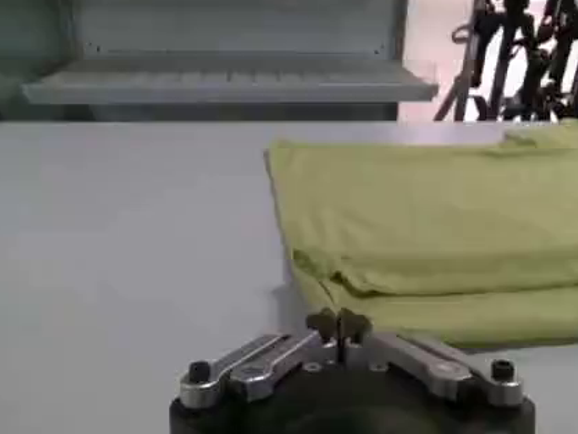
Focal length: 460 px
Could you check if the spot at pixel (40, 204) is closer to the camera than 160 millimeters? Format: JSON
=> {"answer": false}
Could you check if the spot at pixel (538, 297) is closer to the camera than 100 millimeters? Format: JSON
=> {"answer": false}
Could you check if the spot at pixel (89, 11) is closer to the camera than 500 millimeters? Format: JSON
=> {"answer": false}
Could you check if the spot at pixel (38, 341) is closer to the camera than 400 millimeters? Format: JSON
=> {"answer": true}
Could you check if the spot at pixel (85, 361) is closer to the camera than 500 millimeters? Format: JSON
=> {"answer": true}
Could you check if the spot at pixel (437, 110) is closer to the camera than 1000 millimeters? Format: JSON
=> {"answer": false}
